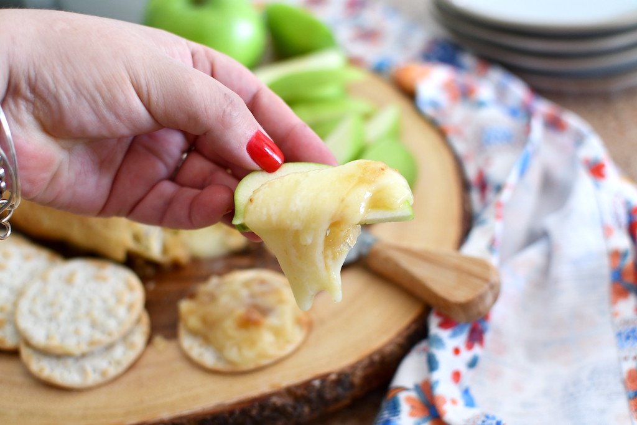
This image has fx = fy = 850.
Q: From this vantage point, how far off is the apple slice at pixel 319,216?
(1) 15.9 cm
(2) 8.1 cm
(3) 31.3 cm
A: (3)
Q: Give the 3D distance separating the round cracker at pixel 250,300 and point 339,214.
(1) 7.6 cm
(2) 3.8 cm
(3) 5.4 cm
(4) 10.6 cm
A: (4)
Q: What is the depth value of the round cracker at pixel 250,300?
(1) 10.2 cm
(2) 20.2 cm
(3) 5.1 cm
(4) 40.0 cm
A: (4)
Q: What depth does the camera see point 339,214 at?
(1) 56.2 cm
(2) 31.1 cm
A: (2)
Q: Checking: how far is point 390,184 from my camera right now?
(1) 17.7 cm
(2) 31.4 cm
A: (2)
